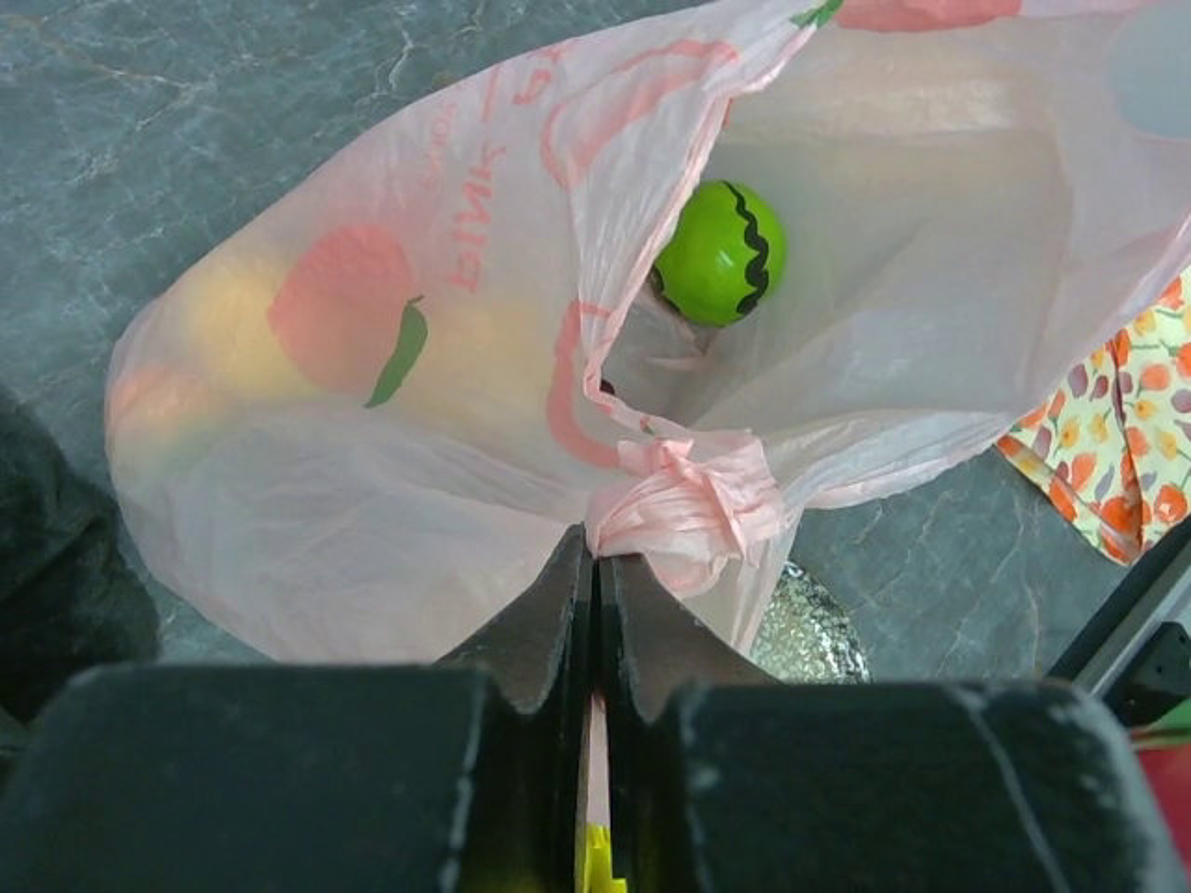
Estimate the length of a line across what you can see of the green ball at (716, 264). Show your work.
Real span ≈ 7.8 cm
Opposite edges: (683, 315), (761, 199)
Apparent span = √((761 − 683)² + (315 − 199)²) = 140 px
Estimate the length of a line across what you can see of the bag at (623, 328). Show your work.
Real span ≈ 40.5 cm
Opposite edges: (118, 346), (1139, 310)
Apparent span = √((1139 − 118)² + (346 − 310)²) = 1022 px
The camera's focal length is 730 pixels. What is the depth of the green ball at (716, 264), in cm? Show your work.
Distance = focal length × real span ÷ apparent span = 730 × 7.8 ÷ 140 = 40.7 cm
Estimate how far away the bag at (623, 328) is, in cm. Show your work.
Distance = focal length × real span ÷ apparent span = 730 × 40.5 ÷ 1022 = 28.9 cm
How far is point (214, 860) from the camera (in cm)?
2.9
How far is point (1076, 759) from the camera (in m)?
0.03
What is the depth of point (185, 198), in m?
0.37
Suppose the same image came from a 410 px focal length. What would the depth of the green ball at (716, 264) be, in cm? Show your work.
Distance = focal length × real span ÷ apparent span = 410 × 7.8 ÷ 140 = 22.8 cm
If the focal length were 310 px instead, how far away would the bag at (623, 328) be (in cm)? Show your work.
Distance = focal length × real span ÷ apparent span = 310 × 40.5 ÷ 1022 = 12.3 cm
